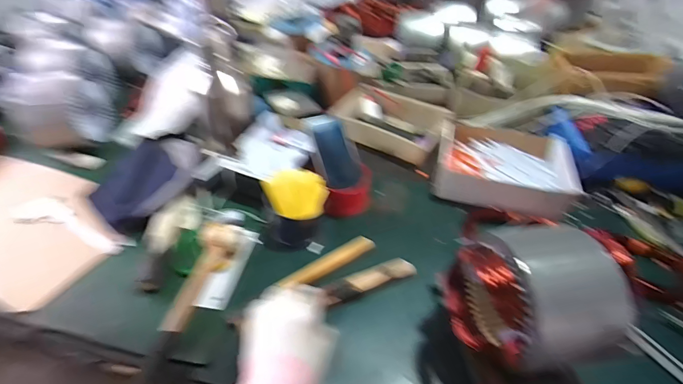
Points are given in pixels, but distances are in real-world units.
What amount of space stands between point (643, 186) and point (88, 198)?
3.710ft

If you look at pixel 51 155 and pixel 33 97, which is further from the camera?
pixel 51 155

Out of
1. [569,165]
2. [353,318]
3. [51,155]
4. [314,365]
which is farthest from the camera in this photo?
[51,155]

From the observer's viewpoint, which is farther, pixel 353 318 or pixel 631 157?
pixel 631 157

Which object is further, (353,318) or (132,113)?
(132,113)

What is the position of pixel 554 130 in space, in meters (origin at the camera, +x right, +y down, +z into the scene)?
(0.513, -0.149, 0.835)

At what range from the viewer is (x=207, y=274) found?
551 millimetres

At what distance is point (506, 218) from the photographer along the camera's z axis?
0.675 m

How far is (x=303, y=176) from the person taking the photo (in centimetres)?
61.8

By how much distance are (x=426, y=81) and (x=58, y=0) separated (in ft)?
4.331

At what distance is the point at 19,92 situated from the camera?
0.694 meters

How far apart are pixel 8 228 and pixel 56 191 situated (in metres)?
0.098

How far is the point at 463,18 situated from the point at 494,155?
0.653 meters

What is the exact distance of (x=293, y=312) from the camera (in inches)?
17.06

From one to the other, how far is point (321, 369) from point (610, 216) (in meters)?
0.653

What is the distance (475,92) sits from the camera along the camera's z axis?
0.895m

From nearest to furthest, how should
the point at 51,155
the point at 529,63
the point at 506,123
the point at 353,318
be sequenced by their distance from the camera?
1. the point at 353,318
2. the point at 51,155
3. the point at 529,63
4. the point at 506,123

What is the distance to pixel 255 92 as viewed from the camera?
90.6 centimetres

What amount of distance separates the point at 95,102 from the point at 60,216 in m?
0.280

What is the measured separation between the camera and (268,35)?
1140mm

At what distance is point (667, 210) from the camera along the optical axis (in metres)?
0.719

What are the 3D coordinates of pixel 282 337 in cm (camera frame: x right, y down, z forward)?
(-7.0, 17.3, 41.3)

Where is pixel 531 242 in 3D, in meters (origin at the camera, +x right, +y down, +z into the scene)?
(0.334, 0.088, 0.608)
